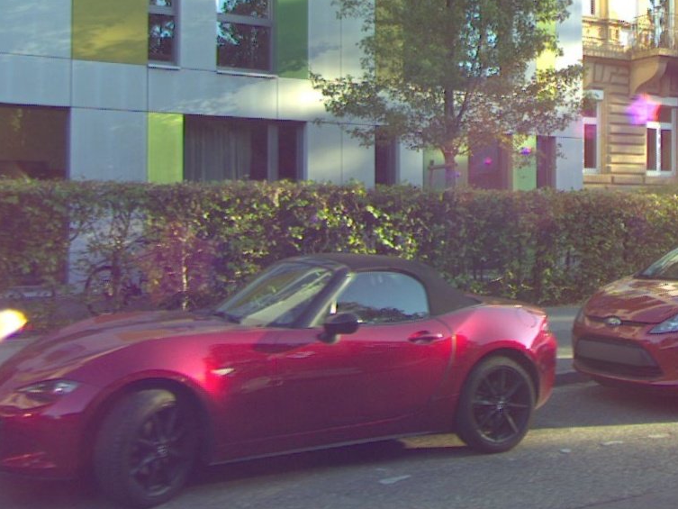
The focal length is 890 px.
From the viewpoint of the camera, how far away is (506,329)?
6.03 metres

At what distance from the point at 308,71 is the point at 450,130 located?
9.89 ft

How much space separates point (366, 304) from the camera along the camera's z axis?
17.8ft

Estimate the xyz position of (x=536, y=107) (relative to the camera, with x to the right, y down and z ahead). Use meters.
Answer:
(3.08, -2.20, 13.60)

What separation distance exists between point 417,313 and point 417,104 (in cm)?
938

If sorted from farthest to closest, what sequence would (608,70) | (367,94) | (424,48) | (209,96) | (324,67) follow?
(608,70) → (324,67) → (209,96) → (367,94) → (424,48)

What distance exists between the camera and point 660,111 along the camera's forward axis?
76.3ft

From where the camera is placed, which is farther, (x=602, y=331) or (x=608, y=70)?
(x=608, y=70)

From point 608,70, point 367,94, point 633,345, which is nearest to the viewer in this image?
point 633,345

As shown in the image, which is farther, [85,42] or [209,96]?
[209,96]

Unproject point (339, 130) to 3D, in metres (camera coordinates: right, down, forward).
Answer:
(0.03, -2.26, 16.71)

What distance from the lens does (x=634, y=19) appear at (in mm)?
22098

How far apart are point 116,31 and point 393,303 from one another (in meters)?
10.8

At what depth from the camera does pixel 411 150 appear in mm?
17434

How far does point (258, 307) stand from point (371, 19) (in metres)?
11.1

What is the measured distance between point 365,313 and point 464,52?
987cm

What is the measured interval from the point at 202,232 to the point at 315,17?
6263 millimetres

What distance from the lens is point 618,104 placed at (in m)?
22.2

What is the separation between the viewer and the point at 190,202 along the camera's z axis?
36.7 ft

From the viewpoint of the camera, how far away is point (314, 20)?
53.7 feet

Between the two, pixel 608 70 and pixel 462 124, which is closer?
pixel 462 124

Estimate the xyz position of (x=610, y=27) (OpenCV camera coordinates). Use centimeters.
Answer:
(688, -552, 2187)

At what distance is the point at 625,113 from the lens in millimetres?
22436
